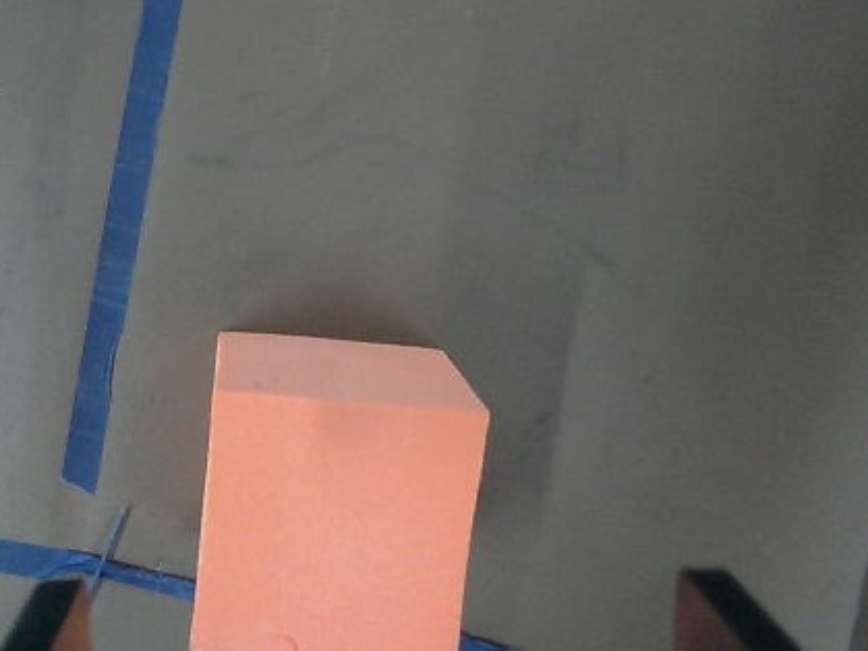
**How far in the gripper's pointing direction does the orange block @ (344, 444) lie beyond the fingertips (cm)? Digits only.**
5

